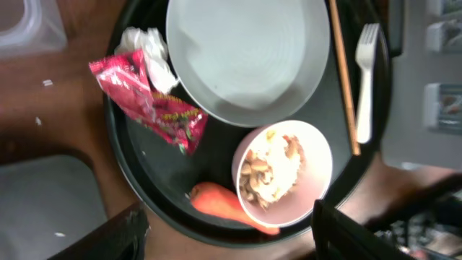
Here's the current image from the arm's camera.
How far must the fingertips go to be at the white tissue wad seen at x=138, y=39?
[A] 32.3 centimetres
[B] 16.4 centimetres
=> B
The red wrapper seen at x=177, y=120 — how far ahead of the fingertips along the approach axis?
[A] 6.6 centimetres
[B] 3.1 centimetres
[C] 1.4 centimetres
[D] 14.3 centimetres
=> D
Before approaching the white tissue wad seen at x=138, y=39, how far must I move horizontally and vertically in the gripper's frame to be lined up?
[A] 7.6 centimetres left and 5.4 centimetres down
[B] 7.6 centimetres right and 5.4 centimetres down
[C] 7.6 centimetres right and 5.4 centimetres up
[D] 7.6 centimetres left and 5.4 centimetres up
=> D
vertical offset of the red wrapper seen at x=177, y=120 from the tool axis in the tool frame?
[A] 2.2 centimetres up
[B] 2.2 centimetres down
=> B
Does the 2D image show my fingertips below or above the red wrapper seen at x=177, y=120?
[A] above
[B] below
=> B
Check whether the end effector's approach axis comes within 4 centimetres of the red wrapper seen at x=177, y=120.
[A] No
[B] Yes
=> A
